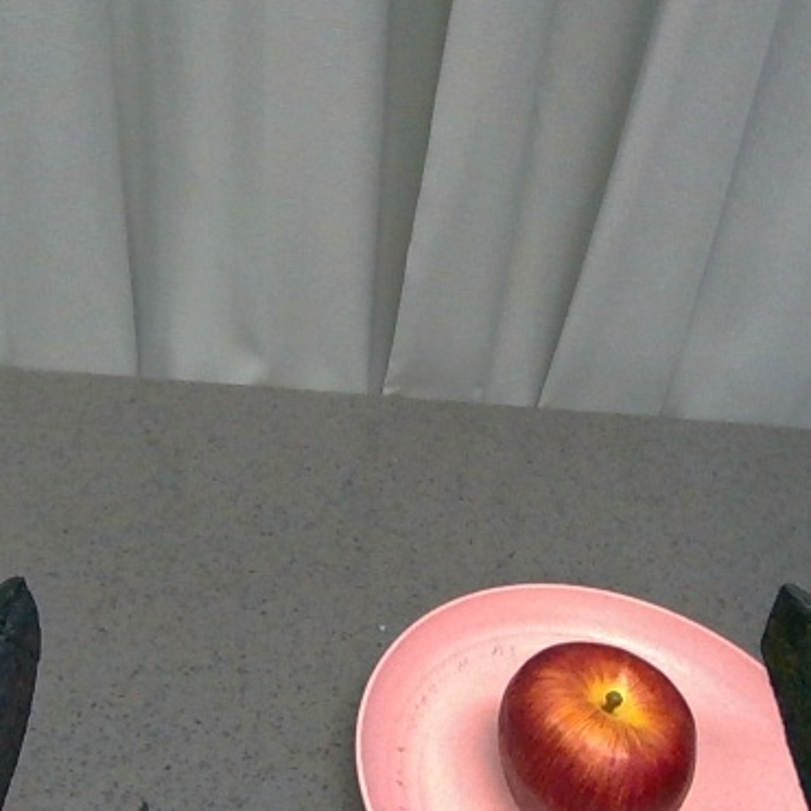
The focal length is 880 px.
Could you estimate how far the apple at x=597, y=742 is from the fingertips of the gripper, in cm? 28
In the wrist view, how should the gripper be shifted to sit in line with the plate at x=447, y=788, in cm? right 5, down 27
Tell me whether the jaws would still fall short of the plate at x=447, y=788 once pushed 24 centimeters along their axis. no
